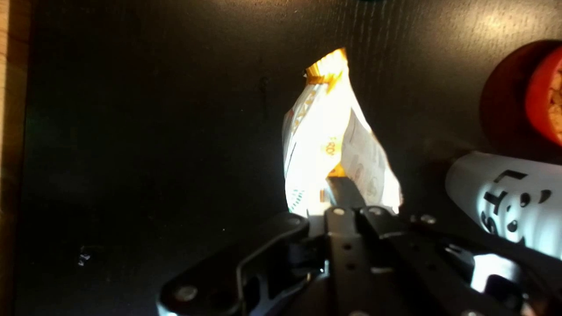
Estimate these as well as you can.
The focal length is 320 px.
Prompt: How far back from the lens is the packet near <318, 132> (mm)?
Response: Estimated at 171 millimeters.

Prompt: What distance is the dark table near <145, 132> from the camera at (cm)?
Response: The dark table near <145, 132> sits about 33.4 centimeters away.

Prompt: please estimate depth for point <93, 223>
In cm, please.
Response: Roughly 35.7 centimeters.

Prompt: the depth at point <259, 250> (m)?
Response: It's 0.102 meters away.

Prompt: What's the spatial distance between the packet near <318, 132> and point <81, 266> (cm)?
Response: 34.8 centimeters or so.

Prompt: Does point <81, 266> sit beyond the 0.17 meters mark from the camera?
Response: Yes.

